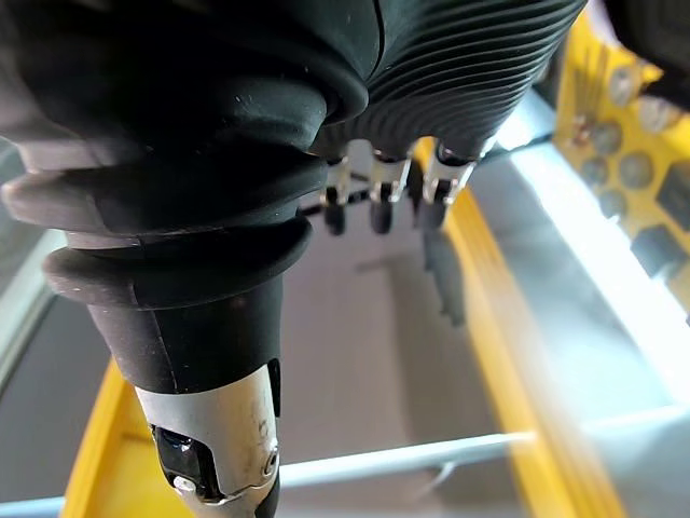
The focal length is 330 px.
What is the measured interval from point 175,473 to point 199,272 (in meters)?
0.06

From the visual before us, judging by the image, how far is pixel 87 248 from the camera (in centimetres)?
6.2

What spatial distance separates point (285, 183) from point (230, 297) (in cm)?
2.7

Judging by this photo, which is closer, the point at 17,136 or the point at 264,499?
the point at 17,136

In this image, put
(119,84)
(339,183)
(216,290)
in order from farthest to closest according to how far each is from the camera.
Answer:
(339,183), (216,290), (119,84)

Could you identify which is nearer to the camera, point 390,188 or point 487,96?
point 487,96

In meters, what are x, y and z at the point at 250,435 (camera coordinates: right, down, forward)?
(-0.024, 0.046, 0.092)

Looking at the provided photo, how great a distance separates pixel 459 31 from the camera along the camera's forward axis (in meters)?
0.08

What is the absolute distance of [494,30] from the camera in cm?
7.8

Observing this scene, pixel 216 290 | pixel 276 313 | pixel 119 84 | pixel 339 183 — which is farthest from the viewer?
pixel 339 183

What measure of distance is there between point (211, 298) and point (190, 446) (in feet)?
0.15

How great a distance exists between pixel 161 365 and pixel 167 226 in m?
0.04

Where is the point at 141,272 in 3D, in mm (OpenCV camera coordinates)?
(-36, 0, 61)

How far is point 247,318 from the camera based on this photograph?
0.259 ft

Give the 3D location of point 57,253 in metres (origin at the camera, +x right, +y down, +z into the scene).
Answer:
(-0.057, -0.004, 0.066)

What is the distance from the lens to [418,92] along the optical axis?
3.87 inches

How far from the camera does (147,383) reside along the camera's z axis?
0.261 feet

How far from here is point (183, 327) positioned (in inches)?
2.89

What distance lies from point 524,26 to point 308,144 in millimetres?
62

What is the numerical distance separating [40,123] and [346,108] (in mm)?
54

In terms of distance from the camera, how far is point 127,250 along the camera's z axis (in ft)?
0.20

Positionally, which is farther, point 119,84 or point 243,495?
point 243,495

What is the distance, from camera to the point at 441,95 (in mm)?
101
